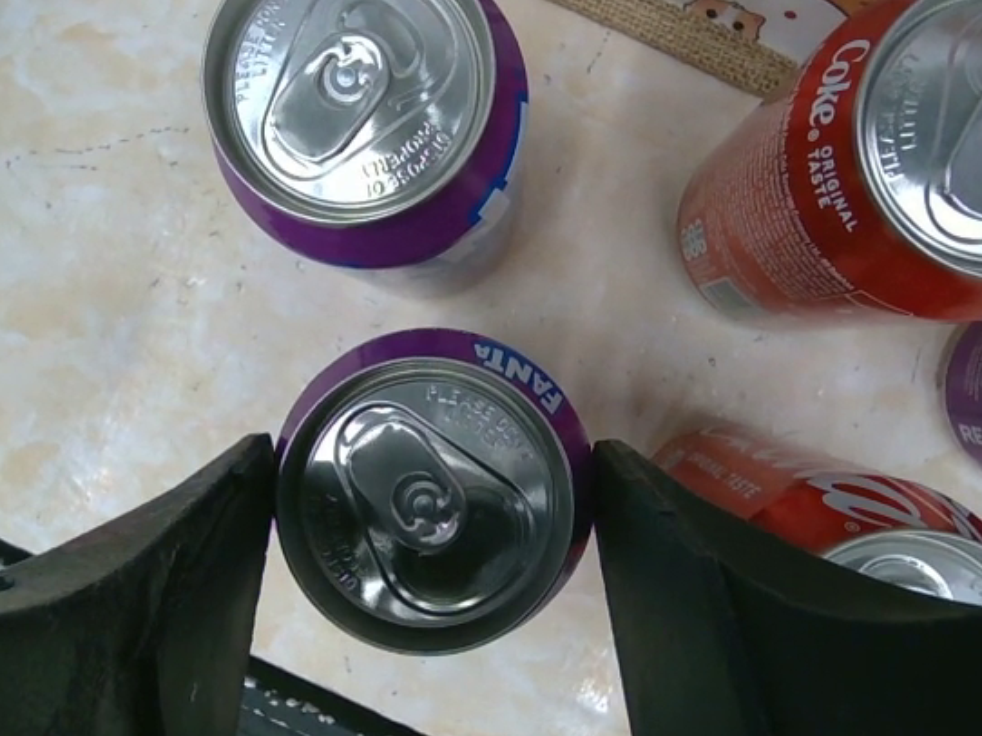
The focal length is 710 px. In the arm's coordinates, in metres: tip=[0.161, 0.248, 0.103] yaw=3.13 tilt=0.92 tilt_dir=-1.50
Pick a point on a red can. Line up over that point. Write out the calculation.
Red can: at (877, 187)
Where the gripper would land: (442, 461)
Error right in the picture ≈ 0.078 m
Error up in the picture ≈ 0.051 m
Picture right, in the arm's axes = (cos(yaw), sin(yaw)) = (cos(3.13), sin(3.13)) = (-1.000, 0.012)
Picture up, in the arm's axes = (-sin(yaw), cos(yaw)) = (-0.012, -1.000)
Move = error right × picture right + error up × picture up = 0.078 × (-1.000, 0.012) + 0.051 × (-0.012, -1.000) = (-0.079, -0.050) m
Target = tip + move = (0.161, 0.248) + (-0.079, -0.050) = (0.082, 0.198) m
Length of the move = √((-0.079)² + (-0.050)²) = 0.093 m
Lined up to begin with (within 0.02 m)? 0.093 ≥ 0.02, so no
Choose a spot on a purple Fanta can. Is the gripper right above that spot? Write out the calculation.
Purple Fanta can: at (365, 86)
Where the gripper would land: (442, 461)
Error right in the picture ≈ -0.012 m
Error up in the picture ≈ 0.070 m
Picture right, in the arm's axes = (cos(yaw), sin(yaw)) = (cos(3.13), sin(3.13)) = (-1.000, 0.012)
Picture up, in the arm's axes = (-sin(yaw), cos(yaw)) = (-0.012, -1.000)
Move = error right × picture right + error up × picture up = -0.012 × (-1.000, 0.012) + 0.070 × (-0.012, -1.000) = (0.011, -0.070) m
Target = tip + move = (0.161, 0.248) + (0.011, -0.070) = (0.172, 0.178) m
Length of the move = √(0.011² + (-0.070)²) = 0.071 m
Lined up (within 0.02 m)? 0.071 ≥ 0.02, so no
